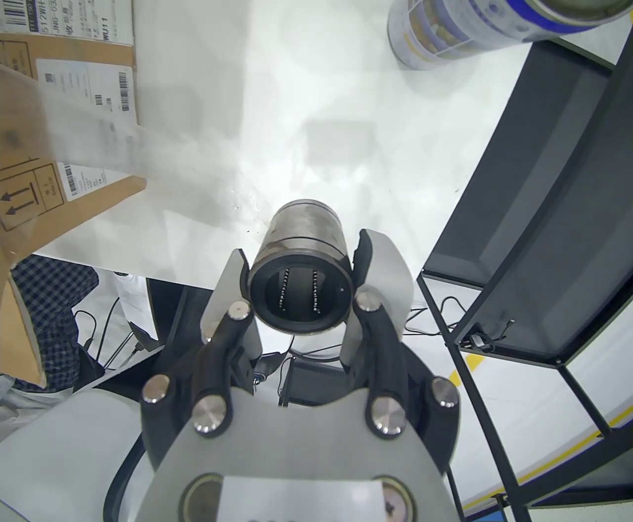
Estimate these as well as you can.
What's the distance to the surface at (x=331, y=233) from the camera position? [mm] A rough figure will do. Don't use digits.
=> One hundred fifteen millimetres
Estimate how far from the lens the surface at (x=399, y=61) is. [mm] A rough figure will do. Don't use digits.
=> One hundred ninety-three millimetres
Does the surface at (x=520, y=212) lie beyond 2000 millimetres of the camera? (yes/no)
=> No
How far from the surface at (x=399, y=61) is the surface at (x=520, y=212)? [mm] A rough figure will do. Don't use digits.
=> Eight hundred ninety-six millimetres
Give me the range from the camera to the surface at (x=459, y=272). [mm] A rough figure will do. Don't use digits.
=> Nine hundred thirty-two millimetres
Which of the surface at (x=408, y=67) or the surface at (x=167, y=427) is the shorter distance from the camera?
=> The surface at (x=167, y=427)
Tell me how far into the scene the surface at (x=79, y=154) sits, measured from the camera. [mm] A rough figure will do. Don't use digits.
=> One hundred eighty-one millimetres
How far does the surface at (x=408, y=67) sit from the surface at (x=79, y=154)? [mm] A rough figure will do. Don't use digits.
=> Two hundred eighty-seven millimetres
